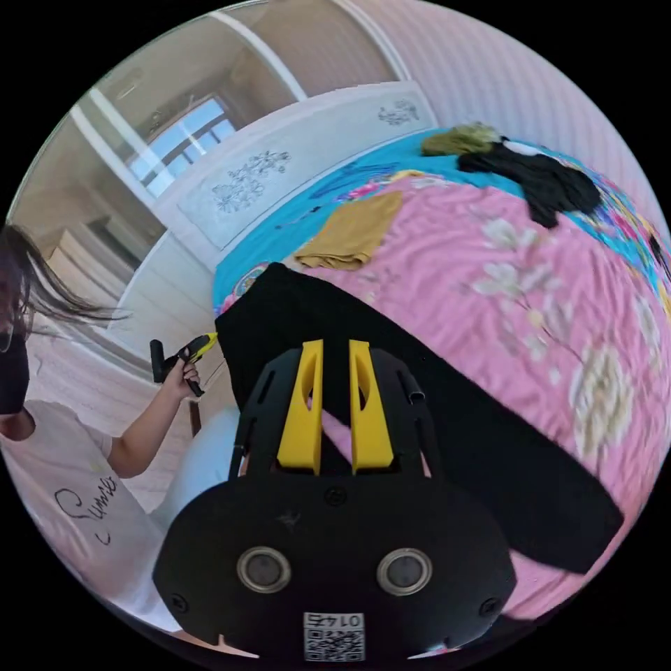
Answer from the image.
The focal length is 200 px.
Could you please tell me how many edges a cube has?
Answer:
Twelve edges
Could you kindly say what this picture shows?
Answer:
A black gripper with yellow jaws is held over black pants laid on a bed with other garments, while a person in a white shirt at the left holds another black and yellow gripper.
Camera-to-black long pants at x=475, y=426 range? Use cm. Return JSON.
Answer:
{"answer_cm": 20.3}
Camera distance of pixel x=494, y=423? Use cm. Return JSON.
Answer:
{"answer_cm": 19.3}
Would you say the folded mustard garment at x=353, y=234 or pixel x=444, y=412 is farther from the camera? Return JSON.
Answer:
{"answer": "folded mustard garment at x=353, y=234"}
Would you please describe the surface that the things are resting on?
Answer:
They are on a bed with a pink floral cover and some bright blue patterned fabric.
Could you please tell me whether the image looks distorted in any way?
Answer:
Yes, it has a strong fisheye distortion, with a circular view surrounded by black corners.
